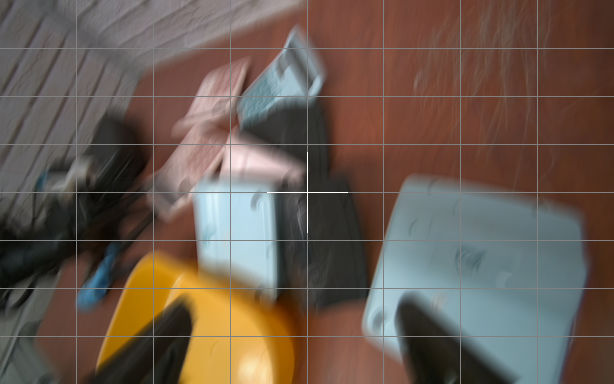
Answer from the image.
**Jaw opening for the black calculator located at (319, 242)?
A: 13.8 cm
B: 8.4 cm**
B

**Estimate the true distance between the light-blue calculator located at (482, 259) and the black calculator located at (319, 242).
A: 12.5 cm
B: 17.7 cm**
A

